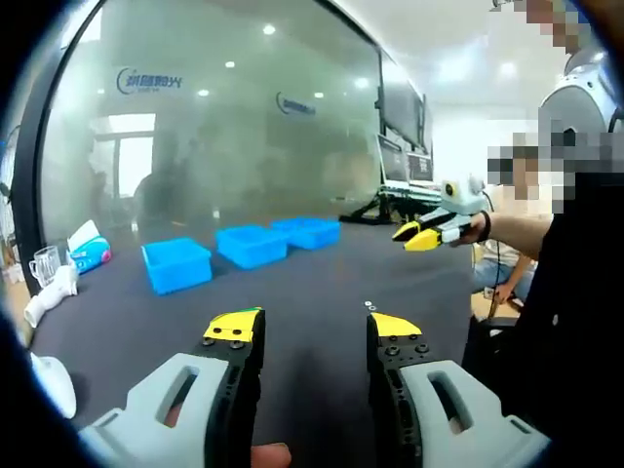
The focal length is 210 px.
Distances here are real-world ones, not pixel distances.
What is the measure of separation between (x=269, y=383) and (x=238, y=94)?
0.81 m

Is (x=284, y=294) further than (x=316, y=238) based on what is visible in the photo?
No

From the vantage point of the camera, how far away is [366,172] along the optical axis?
134.1cm

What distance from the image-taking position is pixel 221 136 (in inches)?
23.65

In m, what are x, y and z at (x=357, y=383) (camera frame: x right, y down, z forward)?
(0.033, 0.134, 0.137)

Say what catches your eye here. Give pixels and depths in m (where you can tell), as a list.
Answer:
- tissue pack (90, 254)
- glass wall (224, 127)
- glass mug (44, 265)
- table (322, 292): 0.302 m

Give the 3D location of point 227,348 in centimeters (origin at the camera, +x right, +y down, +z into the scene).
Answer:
(-3.7, 5.0, 6.7)

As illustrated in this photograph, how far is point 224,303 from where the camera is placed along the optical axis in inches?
10.15

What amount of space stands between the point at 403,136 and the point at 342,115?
384 millimetres

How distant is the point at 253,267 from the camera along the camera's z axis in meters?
0.39

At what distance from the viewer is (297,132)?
852 millimetres

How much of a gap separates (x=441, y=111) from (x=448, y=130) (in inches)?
10.90

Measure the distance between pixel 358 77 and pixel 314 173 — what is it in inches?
33.28

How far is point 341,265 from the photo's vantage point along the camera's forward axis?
1.342ft

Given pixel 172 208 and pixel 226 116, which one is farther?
pixel 226 116

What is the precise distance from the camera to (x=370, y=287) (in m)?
0.32

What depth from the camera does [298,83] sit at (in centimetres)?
79.8
